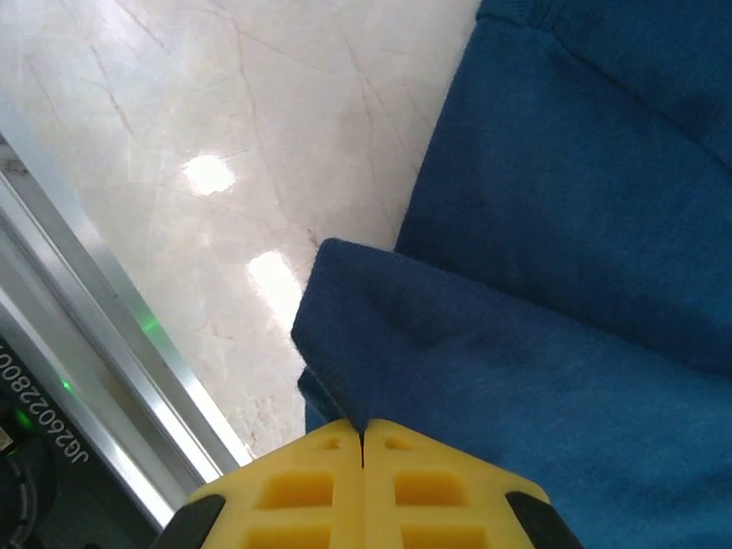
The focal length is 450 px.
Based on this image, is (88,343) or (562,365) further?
(88,343)

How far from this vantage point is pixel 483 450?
0.13m

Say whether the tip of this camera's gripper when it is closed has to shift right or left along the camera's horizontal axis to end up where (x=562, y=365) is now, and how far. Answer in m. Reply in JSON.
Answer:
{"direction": "right", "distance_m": 0.055}

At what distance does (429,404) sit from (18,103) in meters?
0.14

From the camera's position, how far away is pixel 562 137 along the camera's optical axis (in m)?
0.11

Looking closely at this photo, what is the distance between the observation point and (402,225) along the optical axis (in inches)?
4.75

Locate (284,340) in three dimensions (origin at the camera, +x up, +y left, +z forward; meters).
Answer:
(-0.019, 0.022, 0.134)

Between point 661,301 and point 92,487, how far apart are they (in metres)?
0.19

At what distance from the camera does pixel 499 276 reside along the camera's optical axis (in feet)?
0.40

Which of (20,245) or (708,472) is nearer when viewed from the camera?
(708,472)

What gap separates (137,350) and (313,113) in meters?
0.11

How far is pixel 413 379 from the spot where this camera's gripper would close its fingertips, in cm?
3.8

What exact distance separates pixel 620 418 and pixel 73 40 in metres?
0.18

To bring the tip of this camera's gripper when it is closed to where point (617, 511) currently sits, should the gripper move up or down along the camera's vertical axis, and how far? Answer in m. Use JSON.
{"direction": "down", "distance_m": 0.037}

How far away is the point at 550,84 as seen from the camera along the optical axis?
0.11 meters

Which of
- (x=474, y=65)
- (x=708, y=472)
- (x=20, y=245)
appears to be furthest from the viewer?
(x=20, y=245)

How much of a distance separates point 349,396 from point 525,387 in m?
0.05

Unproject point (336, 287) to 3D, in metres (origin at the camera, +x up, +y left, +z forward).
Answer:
(-0.003, 0.006, 0.118)

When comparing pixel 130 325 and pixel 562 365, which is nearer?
pixel 562 365

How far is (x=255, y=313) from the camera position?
0.13m

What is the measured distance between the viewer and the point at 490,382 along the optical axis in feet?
0.41

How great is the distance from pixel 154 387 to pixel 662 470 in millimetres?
167

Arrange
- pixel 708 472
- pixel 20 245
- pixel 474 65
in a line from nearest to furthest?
pixel 474 65 < pixel 708 472 < pixel 20 245

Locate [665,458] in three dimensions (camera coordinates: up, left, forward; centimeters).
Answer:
(-5.3, -8.8, 12.9)

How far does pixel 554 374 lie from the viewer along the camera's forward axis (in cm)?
12.3

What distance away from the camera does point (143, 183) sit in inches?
4.85

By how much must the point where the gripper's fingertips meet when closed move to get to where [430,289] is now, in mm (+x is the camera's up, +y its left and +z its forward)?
(32, -18, 26)
